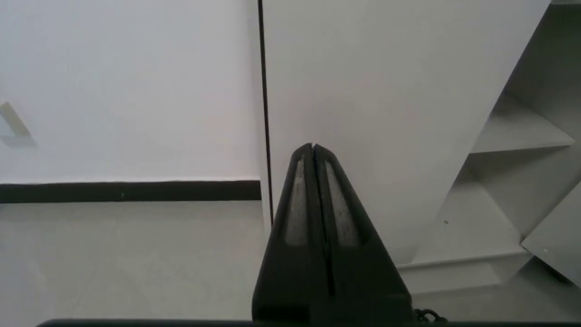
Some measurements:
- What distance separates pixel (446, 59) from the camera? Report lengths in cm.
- 20.6cm.
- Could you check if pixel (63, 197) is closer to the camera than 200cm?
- Yes.
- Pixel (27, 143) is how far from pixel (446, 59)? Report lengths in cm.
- 68.4cm.
